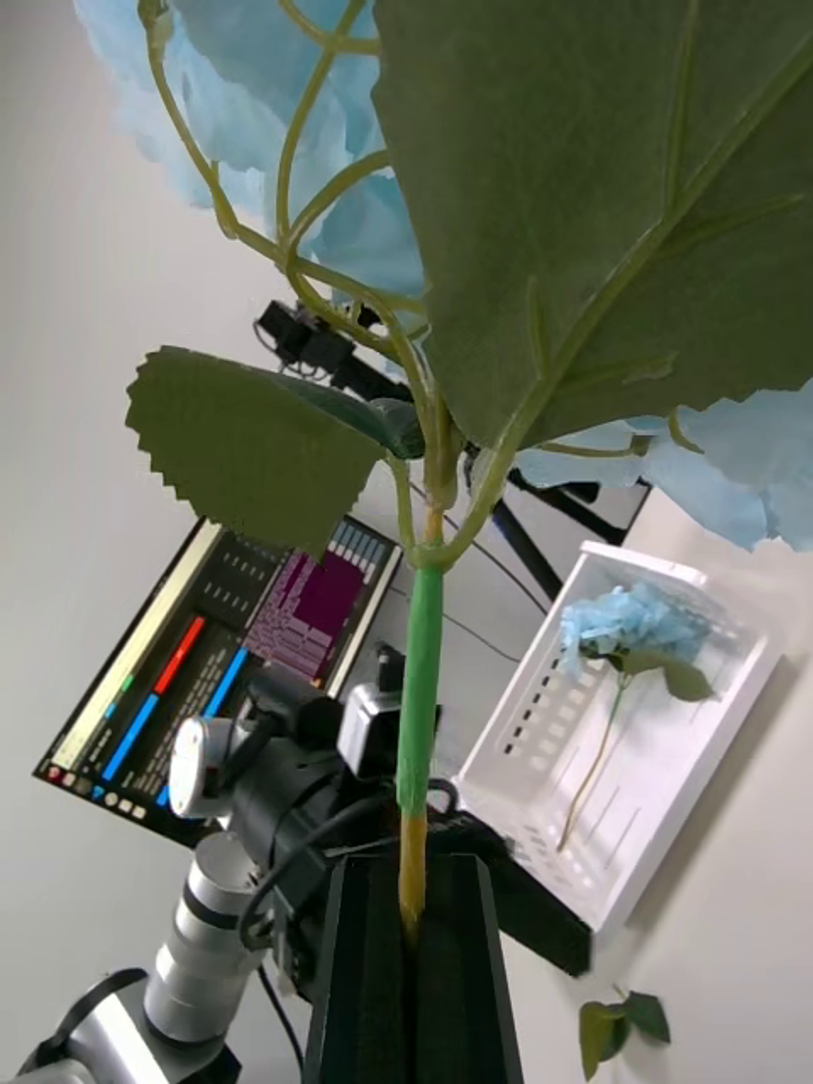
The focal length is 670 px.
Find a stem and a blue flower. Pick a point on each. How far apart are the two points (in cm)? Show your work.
Stem: at (622, 680), depth ≈ 76.6 cm
Blue flower: at (642, 615), depth ≈ 71.9 cm
Gap across the image ≈ 8.0 cm
Depth gap = 76.6 − 71.9 = 4.7 cm
Straight-line distance = √(gap across the image² + depth gap²) = √(8.0² + 4.7²) = 9.3 cm
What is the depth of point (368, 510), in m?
2.341
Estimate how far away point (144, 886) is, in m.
1.991
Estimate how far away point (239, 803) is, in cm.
39.3
